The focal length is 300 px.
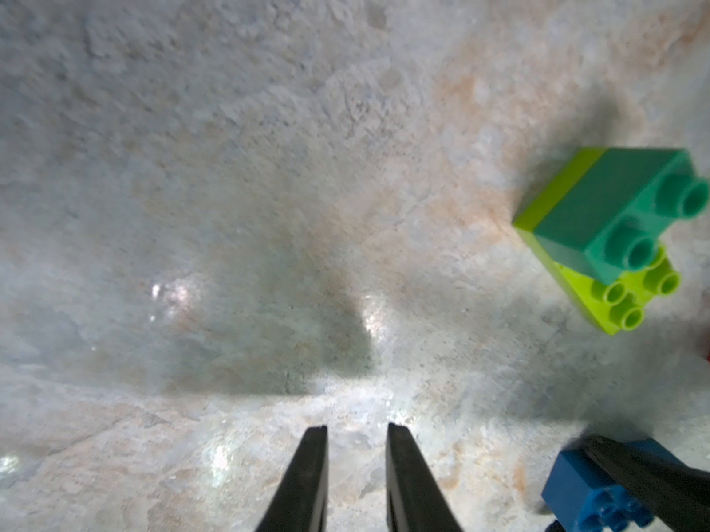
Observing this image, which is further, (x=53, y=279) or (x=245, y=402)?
(x=245, y=402)

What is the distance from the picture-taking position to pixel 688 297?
0.13 meters

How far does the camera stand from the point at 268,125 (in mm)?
77

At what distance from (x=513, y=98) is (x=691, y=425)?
21.0 centimetres

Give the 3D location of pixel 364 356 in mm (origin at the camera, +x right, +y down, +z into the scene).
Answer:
(4, 31, 107)

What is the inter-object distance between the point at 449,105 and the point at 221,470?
14.2cm

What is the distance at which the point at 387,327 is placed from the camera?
0.10 m

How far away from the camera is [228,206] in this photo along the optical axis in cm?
8.2

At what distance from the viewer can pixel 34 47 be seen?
64mm

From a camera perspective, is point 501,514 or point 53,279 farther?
point 501,514

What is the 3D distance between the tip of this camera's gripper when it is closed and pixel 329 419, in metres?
0.02

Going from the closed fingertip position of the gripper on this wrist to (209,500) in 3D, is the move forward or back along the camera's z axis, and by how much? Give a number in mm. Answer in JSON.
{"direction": "forward", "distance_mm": 22}

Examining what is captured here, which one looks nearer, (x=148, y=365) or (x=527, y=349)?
(x=148, y=365)

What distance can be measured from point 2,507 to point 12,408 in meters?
0.04

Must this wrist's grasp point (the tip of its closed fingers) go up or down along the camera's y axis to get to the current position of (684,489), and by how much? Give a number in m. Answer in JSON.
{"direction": "down", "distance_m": 0.037}

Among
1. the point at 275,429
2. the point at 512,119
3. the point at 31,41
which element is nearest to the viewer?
the point at 31,41

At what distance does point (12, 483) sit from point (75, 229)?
90mm

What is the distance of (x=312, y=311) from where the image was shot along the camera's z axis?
0.10 m

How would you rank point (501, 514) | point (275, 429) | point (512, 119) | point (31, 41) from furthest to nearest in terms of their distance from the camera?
point (501, 514) > point (275, 429) > point (512, 119) > point (31, 41)

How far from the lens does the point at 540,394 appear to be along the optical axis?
0.13 metres

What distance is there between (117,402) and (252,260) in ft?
0.21

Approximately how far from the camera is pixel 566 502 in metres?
0.15

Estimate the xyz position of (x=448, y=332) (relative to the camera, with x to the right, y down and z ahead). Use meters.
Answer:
(0.035, 0.023, 0.111)

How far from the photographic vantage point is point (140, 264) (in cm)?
8.3

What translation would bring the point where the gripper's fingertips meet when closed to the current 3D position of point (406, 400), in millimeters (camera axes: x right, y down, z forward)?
(20, -1, 24)

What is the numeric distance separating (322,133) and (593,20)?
81 millimetres

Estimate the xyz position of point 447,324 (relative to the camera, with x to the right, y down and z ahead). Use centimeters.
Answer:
(3.4, 2.0, 11.0)
